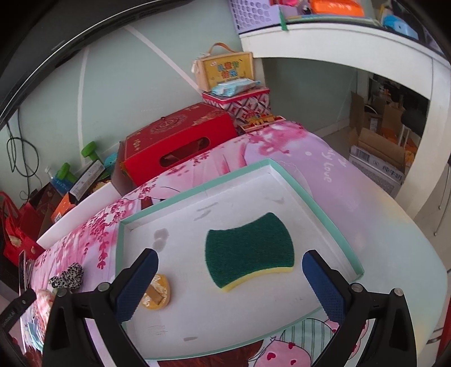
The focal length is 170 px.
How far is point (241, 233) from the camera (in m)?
0.201
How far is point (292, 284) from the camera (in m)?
0.174
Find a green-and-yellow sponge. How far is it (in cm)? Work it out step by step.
Location: (240, 254)
Opposite edges: (206, 264), (290, 237)
Size in pixels = √((290 - 206)² + (264 - 237)²) = 88 px
Physical size ≈ 9.8 cm
Distance = focal length · physical size / size in pixels = 170 · 9.8 / 88 = 18.9 cm
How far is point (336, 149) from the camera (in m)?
1.022
